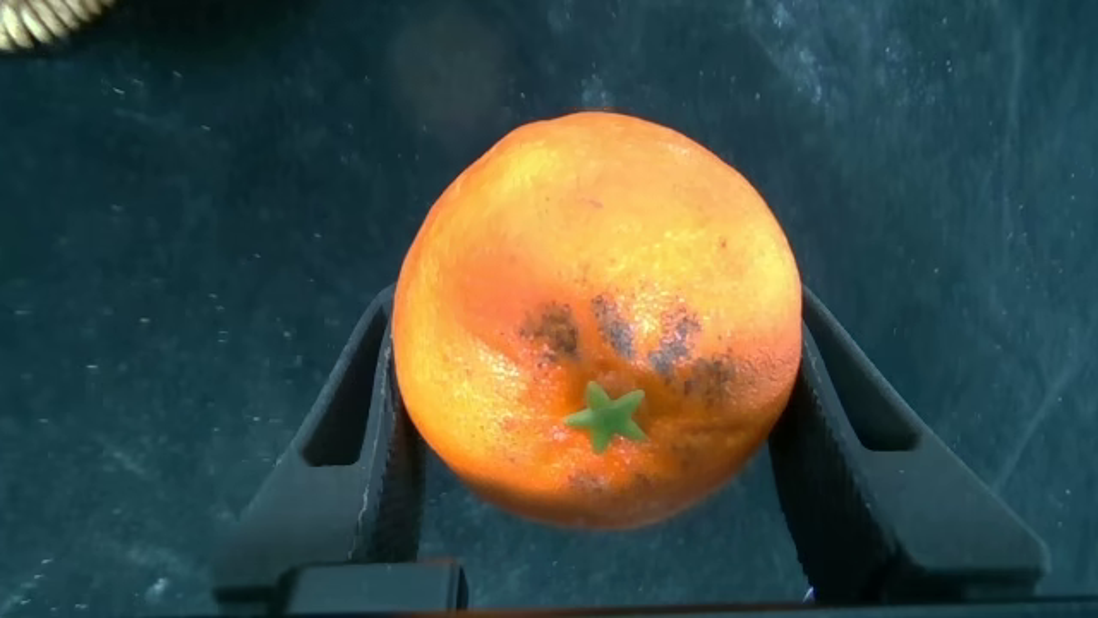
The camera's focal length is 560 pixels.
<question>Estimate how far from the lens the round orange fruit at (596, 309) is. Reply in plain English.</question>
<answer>The distance between the lens and the round orange fruit at (596, 309) is 7.4 centimetres.</answer>
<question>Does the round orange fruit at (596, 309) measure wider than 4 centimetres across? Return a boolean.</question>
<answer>True</answer>
